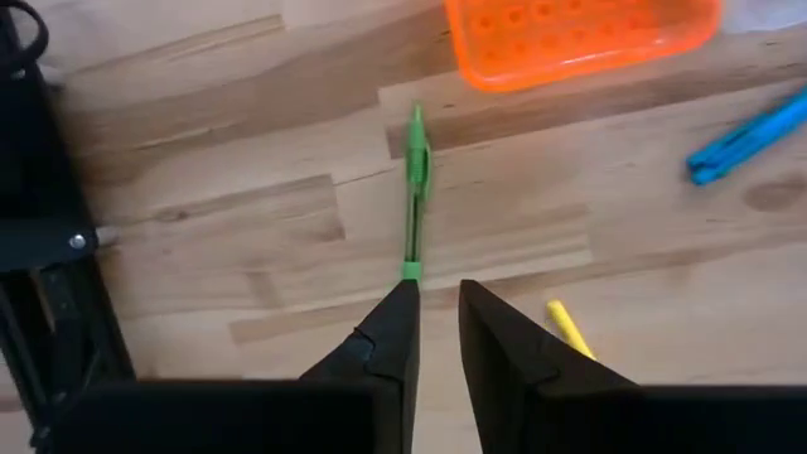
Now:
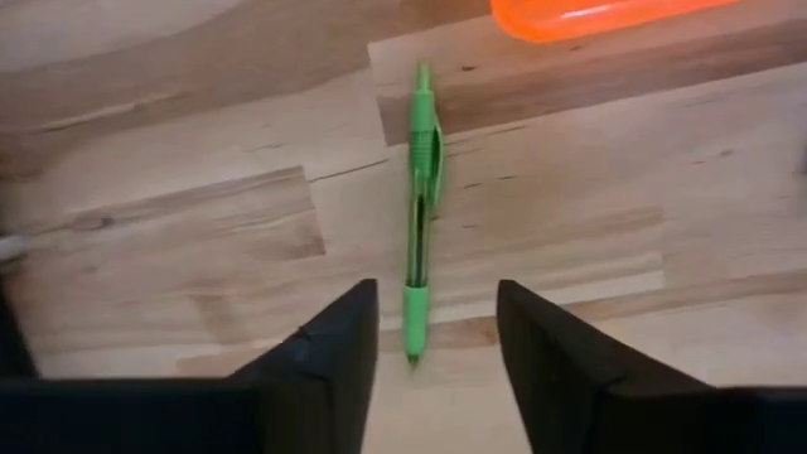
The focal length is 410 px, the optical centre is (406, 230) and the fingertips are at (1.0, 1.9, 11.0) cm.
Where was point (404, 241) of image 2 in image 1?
[403, 229]
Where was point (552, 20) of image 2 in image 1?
[503, 78]
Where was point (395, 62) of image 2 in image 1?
[397, 101]
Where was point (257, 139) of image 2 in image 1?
[297, 154]
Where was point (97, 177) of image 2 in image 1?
[177, 182]
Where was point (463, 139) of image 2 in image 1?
[444, 155]
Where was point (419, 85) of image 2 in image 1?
[413, 117]
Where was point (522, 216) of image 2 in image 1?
[488, 210]
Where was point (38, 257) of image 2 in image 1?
[129, 242]
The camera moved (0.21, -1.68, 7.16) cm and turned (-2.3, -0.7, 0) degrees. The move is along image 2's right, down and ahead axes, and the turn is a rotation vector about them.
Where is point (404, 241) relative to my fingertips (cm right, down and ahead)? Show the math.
In image 1: (403, 229)
Lens distortion: small
With the camera's turn undone = (403, 229) rotated by (2.3, 0.7, 0) degrees = (408, 213)
Parallax in y = 213 − 241 = -28 px
Pixels from centre = 213 − 230 = -17 px
Depth = (focal length × move down − pixels from centre × move ahead) ÷ parallax = (410 × (-1.68) − (-17) × 7.16) ÷ (-28) = (-688.8 − (-121.72)) ÷ (-28) = -567.08 ÷ (-28) = 20.3 cm
Right of the camera = (x − centre x) × depth ÷ focal length = (404 − 406) × 20.3 ÷ 410 = -0.1 cm
Down from the camera = (y − centre y) × depth ÷ focal length = (241 − 230) × 20.3 ÷ 410 = 0.5 cm
From the fingertips = (right, down, depth) − fingertips = (-0.1, 0.5, 20.3) − (1.0, 1.9, 11.0) = (-1.1, -1.4, 9.3) cm
If I closed now, would that point be between the fingertips? no
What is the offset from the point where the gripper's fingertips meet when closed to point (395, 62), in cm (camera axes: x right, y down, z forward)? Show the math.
In image 1: (397, 101)
Lens distortion: small
With the camera's turn undone = (397, 101) rotated by (2.3, 0.7, 0) degrees = (402, 83)
Parallax in y = 83 − 62 = 21 px
Pixels from centre = 83 − 230 = -147 px
Depth = (focal length × move down − pixels from centre × move ahead) ÷ parallax = (410 × (-1.68) − (-147) × 7.16) ÷ 21 = (-688.8 − (-1052.52)) ÷ 21 = 363.72 ÷ 21 = 17.3 cm
Right of the camera = (x − centre x) × depth ÷ focal length = (395 − 406) × 17.3 ÷ 410 = -0.5 cm
Down from the camera = (y − centre y) × depth ÷ focal length = (62 − 230) × 17.3 ÷ 410 = -7.1 cm
From the fingertips = (right, down, depth) − fingertips = (-0.5, -7.1, 17.3) − (1.0, 1.9, 11.0) = (-1.5, -9.0, 6.3) cm
If I closed now, would that point be between the fingertips? no
